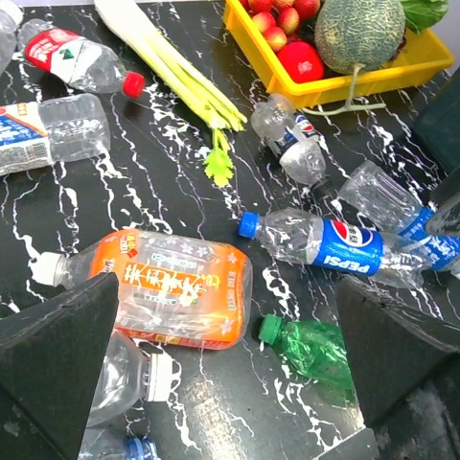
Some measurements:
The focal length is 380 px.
In a Cartesian frame with y pointing up over the image, would subtracting the y of the green bottle near (311, 345) from the y of the blue-labelled bottle near (297, 237) give a positive or negative number?
=> Positive.
Using screen coordinates where y increases downward, is the dy needed to move a cursor from the green bottle near (311, 345) to the blue-labelled bottle near (297, 237) negative or positive?
=> Negative.
If this photo is mirrored horizontally, which side of the green bottle near (311, 345) will the orange bottle near (184, 287) be on, right or left?
=> Right.
If a text caption were centered exactly between the orange bottle near (184, 287) and the blue-labelled bottle near (297, 237), on which side of the caption would the blue-labelled bottle near (297, 237) be: right or left?
=> Right.
